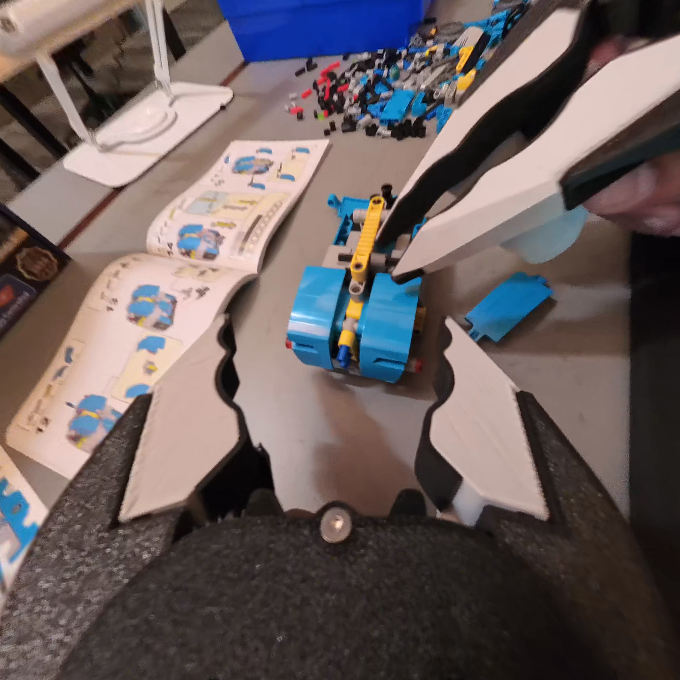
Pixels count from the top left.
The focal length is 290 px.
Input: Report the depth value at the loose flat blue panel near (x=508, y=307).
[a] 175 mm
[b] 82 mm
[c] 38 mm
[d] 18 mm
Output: a
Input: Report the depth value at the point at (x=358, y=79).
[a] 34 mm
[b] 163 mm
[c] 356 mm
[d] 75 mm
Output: c
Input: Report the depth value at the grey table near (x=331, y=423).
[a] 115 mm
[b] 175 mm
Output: b
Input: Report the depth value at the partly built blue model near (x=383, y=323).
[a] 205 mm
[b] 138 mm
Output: b
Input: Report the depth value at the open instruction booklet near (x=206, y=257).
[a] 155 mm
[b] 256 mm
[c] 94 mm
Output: b
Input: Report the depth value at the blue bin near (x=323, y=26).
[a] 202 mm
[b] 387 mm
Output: b
